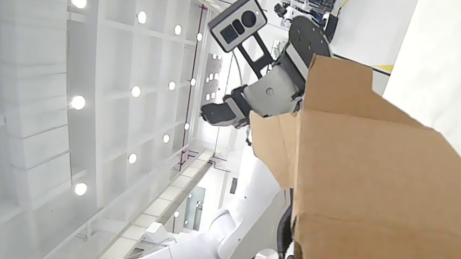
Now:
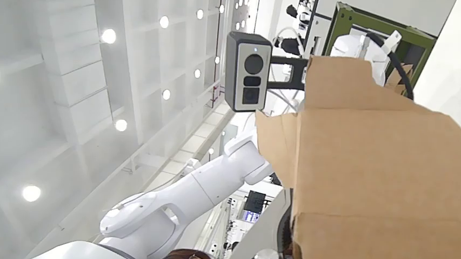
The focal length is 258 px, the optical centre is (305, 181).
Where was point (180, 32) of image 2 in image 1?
[151, 101]
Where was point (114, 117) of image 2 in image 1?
[73, 180]
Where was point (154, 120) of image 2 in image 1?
[116, 184]
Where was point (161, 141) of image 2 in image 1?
[122, 205]
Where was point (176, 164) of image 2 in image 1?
[138, 229]
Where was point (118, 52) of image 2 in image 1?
[86, 117]
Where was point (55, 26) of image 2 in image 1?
[23, 91]
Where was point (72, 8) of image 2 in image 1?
[43, 75]
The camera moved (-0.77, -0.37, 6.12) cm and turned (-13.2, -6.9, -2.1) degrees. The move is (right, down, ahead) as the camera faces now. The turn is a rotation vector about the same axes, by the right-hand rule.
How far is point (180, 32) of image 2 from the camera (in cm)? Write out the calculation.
Match in image 1: (151, 101)
Lens distortion: small
Without the rotation = (151, 101) rotated by (13.2, 6.9, 2.1) degrees = (181, 32)
Disparity in x = 181 - 180 = 1 px, too small to triangulate
Depth ≈ 543.1 cm
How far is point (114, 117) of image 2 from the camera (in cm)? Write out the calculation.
Match in image 1: (73, 180)
Lens distortion: too large to triangulate
Depth ≈ 460.2 cm
